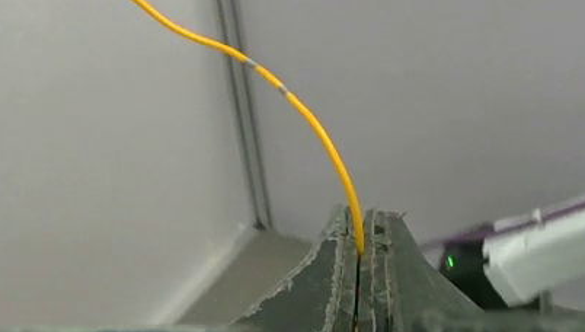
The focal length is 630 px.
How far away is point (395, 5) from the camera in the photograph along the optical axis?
86.6cm

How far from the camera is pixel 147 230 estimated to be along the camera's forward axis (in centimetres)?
97.1

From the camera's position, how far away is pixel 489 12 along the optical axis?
0.80 metres

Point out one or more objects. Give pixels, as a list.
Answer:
- yellow-orange cable (144, 5)

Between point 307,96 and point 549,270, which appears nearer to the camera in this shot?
point 549,270

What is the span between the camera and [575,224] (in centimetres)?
48.9

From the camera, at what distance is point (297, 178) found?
1.13 m

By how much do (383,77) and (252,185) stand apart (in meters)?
0.36

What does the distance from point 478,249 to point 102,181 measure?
531 mm

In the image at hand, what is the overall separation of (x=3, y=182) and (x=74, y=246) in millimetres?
143

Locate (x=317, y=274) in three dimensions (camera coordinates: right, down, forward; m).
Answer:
(0.004, 0.017, 0.099)

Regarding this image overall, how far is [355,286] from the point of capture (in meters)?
0.10

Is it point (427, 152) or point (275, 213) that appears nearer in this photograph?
point (427, 152)

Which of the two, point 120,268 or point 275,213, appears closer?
point 120,268

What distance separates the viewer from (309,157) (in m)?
1.09

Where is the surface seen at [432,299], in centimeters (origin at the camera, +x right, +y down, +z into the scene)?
(2.0, 1.9, 8.8)

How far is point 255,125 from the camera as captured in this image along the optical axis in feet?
3.66

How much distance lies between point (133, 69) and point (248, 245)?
40.9 centimetres
